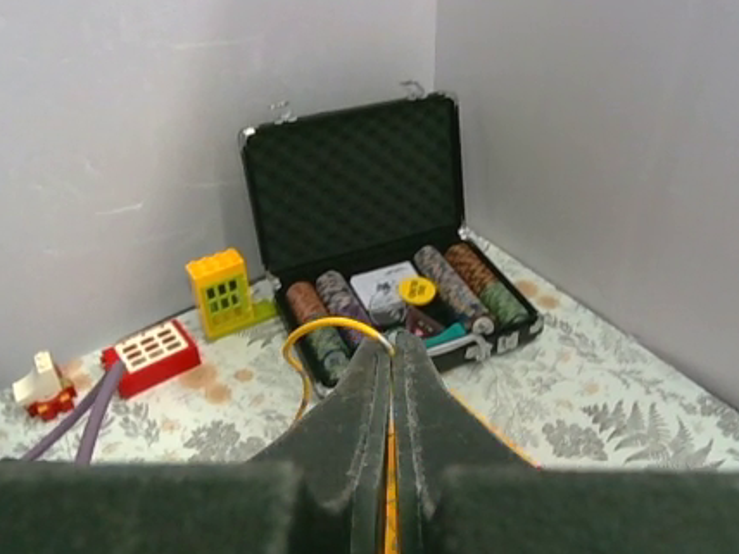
Depth of pixel (410,240) from the viewer? Roughly is fine. Don't use digits. Thirty-eight inches.
Can you estimate how far pixel (109,185) is from pixel (227,535)? Roughly is fine. Don't use digits. Thirty-four inches.
Give me the range from the camera to pixel (109,185). Roughly is fine. Don't use digits. Thirty-three inches.
Quick one: depth of pixel (375,472)? Roughly is fine. Don't use digits. Three inches.
How far does pixel (527,163) sit from pixel (375,472)? Roughly is fine. Don't use digits. Thirty-four inches.
I'd like the distance from the camera to pixel (527,163). Roughly is fine. Don't use digits. Thirty-five inches.
Estimate how far from the lens pixel (71,302) is. Roughly is fine. Don't use digits. Thirty-five inches.
